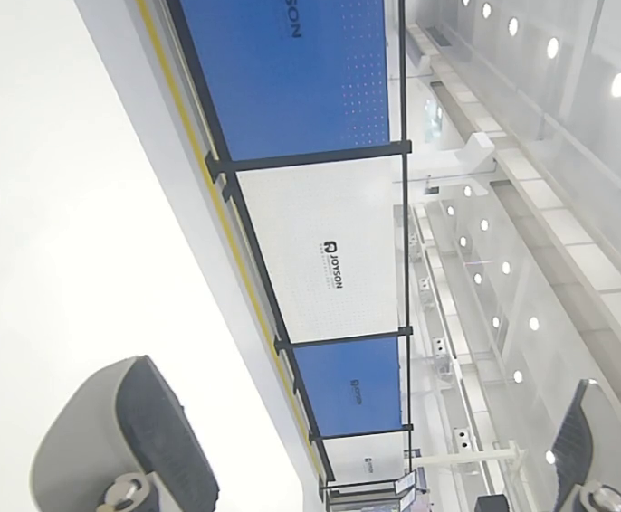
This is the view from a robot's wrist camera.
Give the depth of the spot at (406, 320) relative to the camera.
293.2 centimeters.
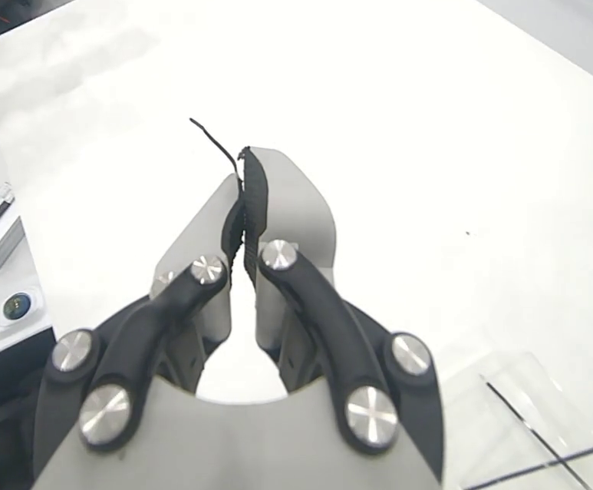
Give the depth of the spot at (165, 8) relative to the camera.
40.5 centimeters.
